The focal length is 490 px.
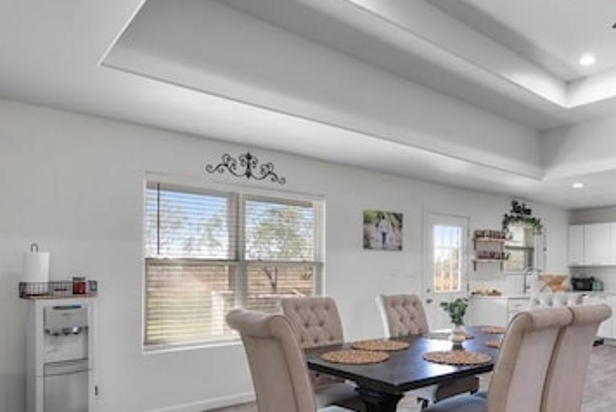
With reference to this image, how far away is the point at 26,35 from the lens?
278cm

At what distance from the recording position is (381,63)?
4144mm

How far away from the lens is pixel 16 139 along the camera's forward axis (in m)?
3.79

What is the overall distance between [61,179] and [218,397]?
2.14 meters

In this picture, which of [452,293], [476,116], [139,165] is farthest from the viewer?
[452,293]

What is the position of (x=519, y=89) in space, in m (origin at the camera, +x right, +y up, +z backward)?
(1.87, 1.01, -4.22)

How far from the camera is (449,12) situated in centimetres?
360

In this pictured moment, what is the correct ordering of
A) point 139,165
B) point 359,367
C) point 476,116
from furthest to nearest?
point 476,116
point 139,165
point 359,367

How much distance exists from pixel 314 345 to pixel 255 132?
5.83 feet

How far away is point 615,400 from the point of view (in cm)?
410

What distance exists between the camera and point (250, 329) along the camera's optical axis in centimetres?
224

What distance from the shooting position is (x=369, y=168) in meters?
5.41

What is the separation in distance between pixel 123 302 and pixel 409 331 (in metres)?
2.29

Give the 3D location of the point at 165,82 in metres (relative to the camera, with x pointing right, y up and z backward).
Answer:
(-0.82, 0.72, -3.25)

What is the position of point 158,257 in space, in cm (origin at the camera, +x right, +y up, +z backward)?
(-120, -44, -429)

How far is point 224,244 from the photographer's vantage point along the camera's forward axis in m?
4.60

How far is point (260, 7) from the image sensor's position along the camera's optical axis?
3.44m

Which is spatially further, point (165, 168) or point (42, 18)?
point (165, 168)

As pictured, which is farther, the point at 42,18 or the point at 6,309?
the point at 6,309

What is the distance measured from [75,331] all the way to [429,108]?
11.1 feet

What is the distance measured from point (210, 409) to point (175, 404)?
1.01 feet

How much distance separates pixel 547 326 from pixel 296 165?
3182mm

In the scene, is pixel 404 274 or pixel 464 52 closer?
pixel 464 52
